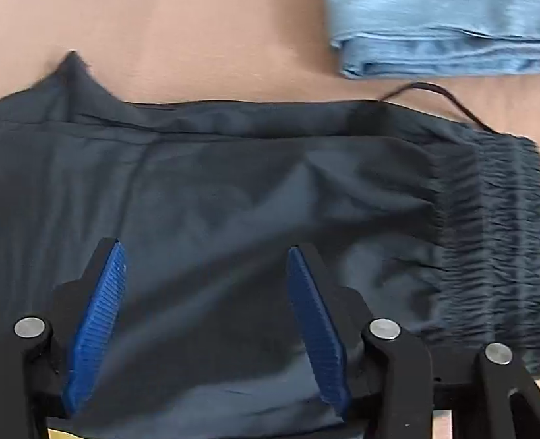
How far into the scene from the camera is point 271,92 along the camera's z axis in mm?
309

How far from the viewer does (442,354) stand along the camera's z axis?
0.270 feet

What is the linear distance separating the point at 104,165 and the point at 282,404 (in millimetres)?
209

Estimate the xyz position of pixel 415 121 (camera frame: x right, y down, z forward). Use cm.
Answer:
(9.8, -6.0, 25.2)

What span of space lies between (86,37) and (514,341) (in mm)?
459

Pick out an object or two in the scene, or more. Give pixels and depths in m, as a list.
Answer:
- black drawstring (463, 109): 0.280 m
- beige blanket (200, 22): 0.347 m

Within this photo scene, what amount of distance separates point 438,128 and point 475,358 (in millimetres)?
200

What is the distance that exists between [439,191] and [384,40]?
0.120 m

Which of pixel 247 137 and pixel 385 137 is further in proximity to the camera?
pixel 247 137

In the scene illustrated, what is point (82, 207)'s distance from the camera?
11.19 inches

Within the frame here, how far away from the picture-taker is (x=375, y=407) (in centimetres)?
7.3

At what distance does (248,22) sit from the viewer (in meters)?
0.337

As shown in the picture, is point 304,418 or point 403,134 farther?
point 403,134

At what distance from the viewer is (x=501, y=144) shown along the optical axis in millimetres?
231

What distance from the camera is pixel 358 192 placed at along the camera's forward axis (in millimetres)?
243

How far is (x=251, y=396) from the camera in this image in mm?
226

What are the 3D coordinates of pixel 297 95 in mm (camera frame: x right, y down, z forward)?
(22, -95, 305)
